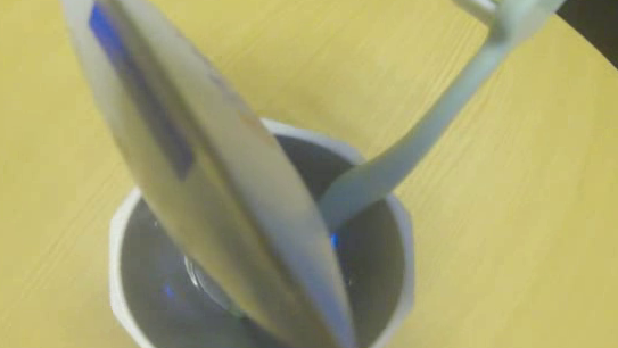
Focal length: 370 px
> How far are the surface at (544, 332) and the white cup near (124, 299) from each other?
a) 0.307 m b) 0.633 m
a
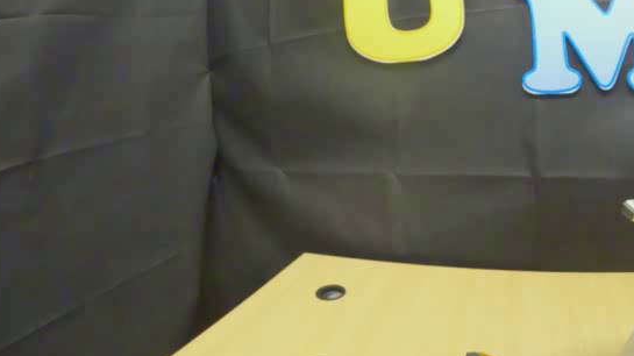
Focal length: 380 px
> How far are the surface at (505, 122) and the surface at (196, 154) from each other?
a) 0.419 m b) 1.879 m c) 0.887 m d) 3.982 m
c
